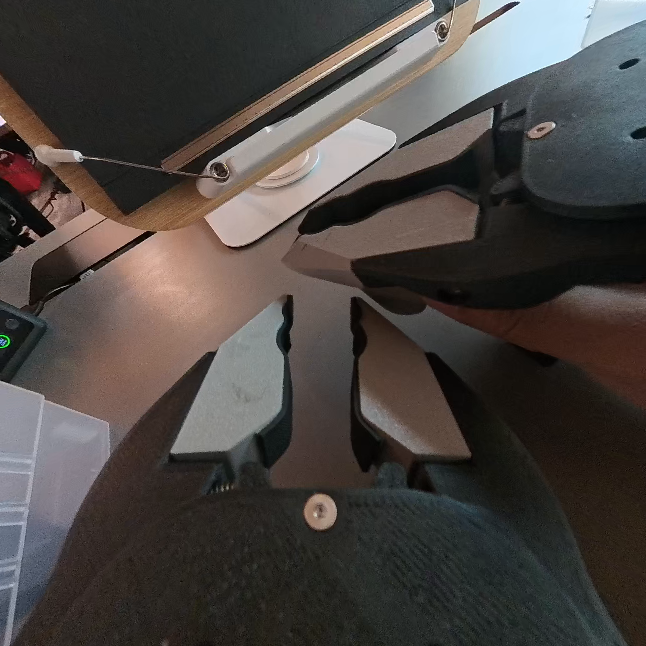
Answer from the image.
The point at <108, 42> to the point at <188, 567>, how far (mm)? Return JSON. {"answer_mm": 228}
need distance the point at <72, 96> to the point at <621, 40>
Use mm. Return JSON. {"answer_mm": 228}
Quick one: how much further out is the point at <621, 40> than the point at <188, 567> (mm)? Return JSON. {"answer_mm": 32}
